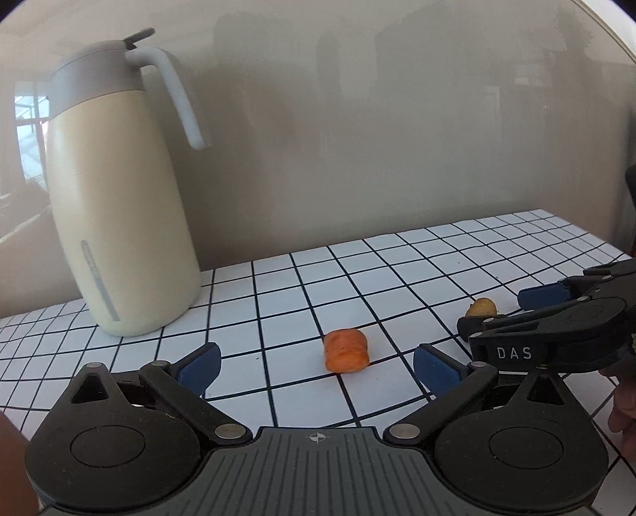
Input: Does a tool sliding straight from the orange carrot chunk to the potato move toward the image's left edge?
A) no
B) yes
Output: A
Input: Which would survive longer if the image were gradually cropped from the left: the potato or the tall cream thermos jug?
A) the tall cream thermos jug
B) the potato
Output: B
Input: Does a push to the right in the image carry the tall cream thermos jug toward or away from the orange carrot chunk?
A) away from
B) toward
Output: B
